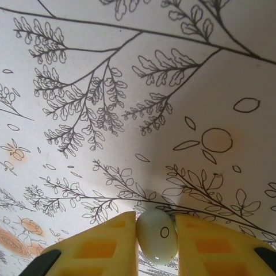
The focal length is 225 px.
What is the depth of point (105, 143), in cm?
8.4
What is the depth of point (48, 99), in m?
0.08
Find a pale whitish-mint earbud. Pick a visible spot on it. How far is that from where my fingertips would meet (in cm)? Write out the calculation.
Where the fingertips would meet: at (156, 223), depth: about 9.3 cm
Pale whitish-mint earbud: at (156, 236), depth: about 8.3 cm
Forward = object depth - fingertip depth = 8.3 - 9.3 = -1.0 cm
Right of the fingertips: about 0.0 cm
Down from the fingertips: about 0.1 cm
Total distance = sqrt(forward^2 + right^2 + down^2) = sqrt((-1.0)^2 + 0.0^2 + 0.1^2) = 1.0 cm
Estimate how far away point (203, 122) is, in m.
0.07
